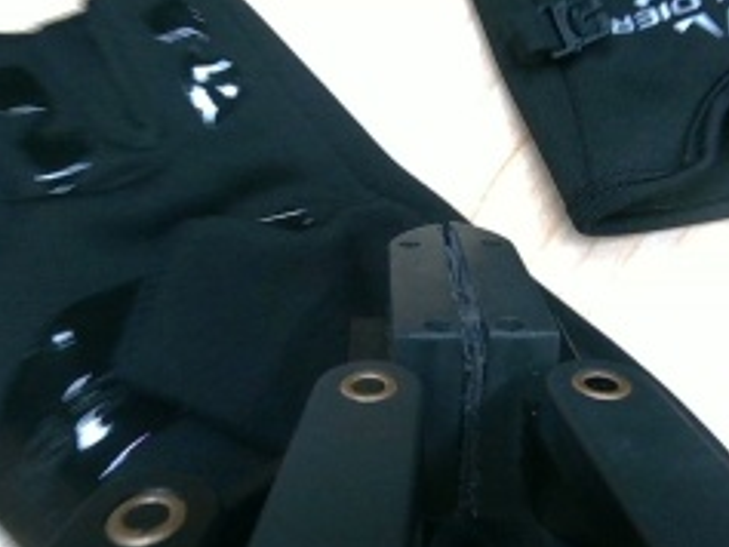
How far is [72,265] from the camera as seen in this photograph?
4.39 inches

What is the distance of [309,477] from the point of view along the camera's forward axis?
6.3cm

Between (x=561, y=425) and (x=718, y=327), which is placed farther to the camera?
(x=718, y=327)

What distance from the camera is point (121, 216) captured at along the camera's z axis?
118 millimetres

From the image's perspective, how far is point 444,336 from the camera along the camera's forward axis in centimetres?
8.4

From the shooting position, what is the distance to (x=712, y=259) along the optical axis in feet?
0.438

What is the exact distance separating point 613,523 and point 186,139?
0.100 metres

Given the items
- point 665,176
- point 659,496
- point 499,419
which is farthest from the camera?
point 665,176

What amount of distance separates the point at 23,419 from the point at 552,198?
0.105 meters

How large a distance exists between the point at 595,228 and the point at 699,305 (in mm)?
26

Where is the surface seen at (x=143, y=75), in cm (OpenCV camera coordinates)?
(-4.3, -3.9, 13.4)

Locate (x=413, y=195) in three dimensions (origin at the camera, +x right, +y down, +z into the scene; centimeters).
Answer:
(1.0, -1.5, 13.0)

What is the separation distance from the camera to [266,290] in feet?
0.368

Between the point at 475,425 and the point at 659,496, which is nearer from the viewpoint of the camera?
the point at 659,496

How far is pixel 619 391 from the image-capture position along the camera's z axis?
0.074 m

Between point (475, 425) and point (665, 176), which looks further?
point (665, 176)

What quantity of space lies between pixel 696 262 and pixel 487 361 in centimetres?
7.3

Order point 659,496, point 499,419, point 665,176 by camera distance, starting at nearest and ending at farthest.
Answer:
point 659,496
point 499,419
point 665,176

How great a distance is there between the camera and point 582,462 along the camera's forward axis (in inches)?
2.59

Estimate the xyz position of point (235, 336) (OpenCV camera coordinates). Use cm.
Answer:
(-2.1, 1.0, 10.8)

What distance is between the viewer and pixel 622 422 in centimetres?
6.9

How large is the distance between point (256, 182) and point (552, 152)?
0.060 metres

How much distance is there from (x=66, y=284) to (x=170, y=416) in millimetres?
28
